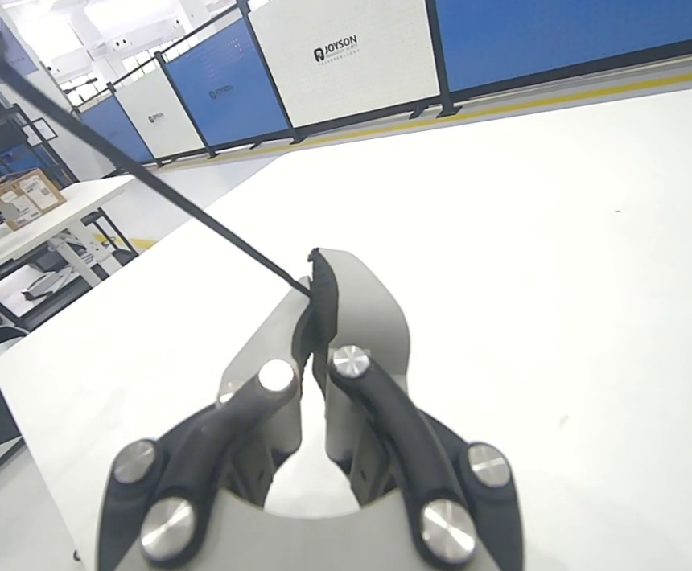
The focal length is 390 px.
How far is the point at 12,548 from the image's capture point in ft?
3.342

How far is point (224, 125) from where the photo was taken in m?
3.275

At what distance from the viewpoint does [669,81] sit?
1.678m

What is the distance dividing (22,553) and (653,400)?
155.8 centimetres

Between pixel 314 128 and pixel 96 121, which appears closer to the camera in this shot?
pixel 314 128

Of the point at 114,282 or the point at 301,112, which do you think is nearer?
the point at 114,282

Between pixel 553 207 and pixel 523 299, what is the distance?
0.108m

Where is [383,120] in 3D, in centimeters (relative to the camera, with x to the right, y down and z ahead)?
(28.1, -121.2, 264.3)

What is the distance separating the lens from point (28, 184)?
4.278 feet

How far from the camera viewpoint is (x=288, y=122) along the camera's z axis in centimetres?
297.1

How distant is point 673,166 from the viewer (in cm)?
28.9

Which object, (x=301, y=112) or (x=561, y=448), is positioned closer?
(x=561, y=448)

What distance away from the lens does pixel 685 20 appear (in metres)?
1.647

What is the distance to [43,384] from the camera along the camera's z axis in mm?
336

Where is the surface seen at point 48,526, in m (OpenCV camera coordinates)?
(-0.907, 0.736, 1.040)

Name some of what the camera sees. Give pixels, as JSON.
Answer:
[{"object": "zip tie", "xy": [189, 206]}]

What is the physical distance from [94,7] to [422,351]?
716.4 cm

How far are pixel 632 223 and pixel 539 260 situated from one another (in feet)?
0.212
